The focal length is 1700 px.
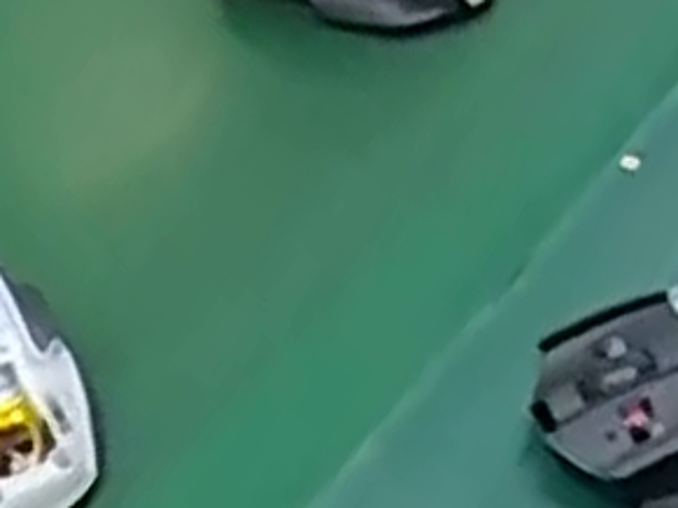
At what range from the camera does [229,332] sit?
2.840 feet

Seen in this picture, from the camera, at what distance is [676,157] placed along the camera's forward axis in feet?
2.191

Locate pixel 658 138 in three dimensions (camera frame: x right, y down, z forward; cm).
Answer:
(12.6, -4.6, 66.9)

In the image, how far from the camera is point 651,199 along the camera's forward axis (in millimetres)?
693

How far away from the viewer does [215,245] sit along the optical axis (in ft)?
2.744

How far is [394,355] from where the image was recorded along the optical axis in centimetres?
83.6

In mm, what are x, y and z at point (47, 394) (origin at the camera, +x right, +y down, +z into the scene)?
(-84, 41, 490)

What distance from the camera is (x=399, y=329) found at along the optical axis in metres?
0.825

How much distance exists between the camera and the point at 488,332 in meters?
0.521

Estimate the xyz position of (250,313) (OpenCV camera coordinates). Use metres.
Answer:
(-0.045, 0.030, 0.855)

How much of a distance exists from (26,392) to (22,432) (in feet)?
0.038

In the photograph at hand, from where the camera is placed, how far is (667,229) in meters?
0.698

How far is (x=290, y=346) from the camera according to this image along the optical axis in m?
0.856

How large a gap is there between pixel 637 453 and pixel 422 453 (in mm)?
67
